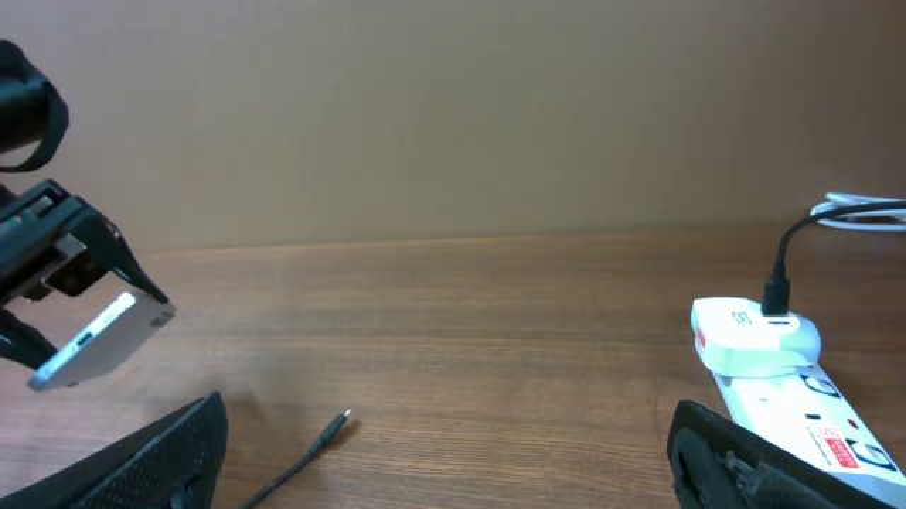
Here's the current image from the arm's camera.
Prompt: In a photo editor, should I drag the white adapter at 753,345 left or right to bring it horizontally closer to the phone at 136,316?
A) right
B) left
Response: B) left

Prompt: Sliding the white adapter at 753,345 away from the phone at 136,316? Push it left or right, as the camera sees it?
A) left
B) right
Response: B) right

